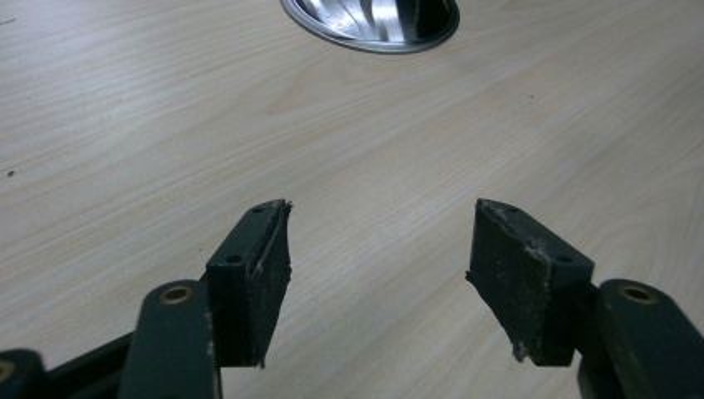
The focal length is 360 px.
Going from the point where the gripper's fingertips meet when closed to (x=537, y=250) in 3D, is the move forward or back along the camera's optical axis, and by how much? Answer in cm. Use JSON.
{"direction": "back", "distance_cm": 4.0}

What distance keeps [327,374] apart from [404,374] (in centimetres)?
3.1

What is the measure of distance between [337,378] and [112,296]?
9.8cm

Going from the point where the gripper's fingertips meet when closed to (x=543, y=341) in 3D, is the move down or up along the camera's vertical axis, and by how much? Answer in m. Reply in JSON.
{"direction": "down", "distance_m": 0.022}

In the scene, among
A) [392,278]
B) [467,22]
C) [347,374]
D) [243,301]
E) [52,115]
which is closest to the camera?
[243,301]

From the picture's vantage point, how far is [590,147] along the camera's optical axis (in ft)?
0.781

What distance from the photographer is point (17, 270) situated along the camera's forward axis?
148mm

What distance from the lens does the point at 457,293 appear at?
16.9 cm

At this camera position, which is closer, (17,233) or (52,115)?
(17,233)

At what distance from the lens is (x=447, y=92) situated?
0.812 ft

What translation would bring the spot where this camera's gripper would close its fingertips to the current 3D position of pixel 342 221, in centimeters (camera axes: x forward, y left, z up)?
(6.8, 1.4, -0.4)

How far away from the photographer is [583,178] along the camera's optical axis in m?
0.221

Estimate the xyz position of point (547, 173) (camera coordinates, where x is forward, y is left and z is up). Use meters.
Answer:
(0.219, -0.119, 0.016)

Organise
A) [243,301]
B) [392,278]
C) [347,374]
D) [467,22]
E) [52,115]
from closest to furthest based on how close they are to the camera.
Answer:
1. [243,301]
2. [347,374]
3. [392,278]
4. [52,115]
5. [467,22]

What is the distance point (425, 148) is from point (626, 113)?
16.8cm

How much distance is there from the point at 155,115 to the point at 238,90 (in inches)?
1.93

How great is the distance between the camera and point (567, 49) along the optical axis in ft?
0.988

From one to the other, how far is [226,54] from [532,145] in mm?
208

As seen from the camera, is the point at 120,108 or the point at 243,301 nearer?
the point at 243,301

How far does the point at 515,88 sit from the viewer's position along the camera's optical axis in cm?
26.0

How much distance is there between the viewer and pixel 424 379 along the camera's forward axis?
147 millimetres

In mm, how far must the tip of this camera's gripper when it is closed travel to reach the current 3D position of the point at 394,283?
63

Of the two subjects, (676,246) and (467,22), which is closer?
(676,246)

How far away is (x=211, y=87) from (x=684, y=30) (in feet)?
1.449

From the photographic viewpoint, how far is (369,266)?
0.559 feet

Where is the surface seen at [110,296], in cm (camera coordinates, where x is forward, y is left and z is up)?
(14.7, 10.0, -4.0)

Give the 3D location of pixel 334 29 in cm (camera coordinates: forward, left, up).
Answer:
(26.0, 1.3, 12.3)
